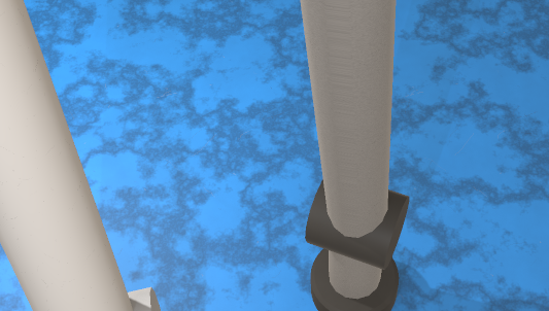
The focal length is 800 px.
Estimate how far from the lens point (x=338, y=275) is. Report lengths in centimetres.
72.6cm
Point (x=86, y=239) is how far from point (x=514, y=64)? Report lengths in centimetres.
59.1cm
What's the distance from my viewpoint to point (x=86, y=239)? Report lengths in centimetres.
56.2cm
